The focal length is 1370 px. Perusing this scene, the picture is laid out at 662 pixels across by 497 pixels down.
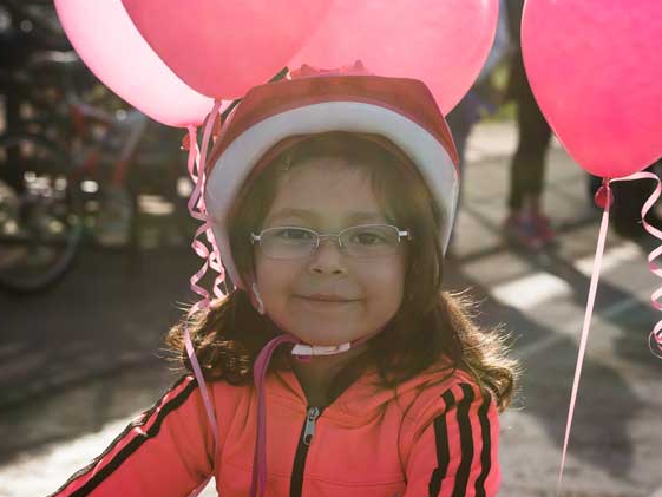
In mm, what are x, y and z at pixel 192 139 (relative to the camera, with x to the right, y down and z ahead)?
(-232, -183, 2312)

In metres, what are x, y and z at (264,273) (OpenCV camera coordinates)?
(-0.10, 0.04, 1.99)

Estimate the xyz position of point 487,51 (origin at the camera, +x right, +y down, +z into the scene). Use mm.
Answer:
(275, -345, 2397)

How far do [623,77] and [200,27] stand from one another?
66 centimetres

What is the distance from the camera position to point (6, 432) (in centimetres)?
496

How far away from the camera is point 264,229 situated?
1.98 m

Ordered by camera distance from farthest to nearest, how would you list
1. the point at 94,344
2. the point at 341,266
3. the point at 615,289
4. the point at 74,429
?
the point at 615,289 > the point at 94,344 > the point at 74,429 > the point at 341,266

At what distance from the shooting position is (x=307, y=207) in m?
1.96

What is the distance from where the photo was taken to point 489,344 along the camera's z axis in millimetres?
2202

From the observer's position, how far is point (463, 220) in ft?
31.7

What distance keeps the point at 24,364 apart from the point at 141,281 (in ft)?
5.44

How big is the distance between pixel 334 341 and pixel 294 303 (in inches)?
3.1

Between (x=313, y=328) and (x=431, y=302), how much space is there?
0.67 feet

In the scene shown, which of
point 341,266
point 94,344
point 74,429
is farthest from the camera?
point 94,344

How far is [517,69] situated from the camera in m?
8.48

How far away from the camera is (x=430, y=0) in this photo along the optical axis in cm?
225

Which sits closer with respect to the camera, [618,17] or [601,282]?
[618,17]

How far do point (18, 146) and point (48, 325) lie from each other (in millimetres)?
1080

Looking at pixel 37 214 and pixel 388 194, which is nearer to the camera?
pixel 388 194

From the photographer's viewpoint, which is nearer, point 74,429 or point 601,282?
point 74,429

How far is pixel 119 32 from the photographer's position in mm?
2378

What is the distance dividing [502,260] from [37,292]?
2846 mm

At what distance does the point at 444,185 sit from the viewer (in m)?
1.98
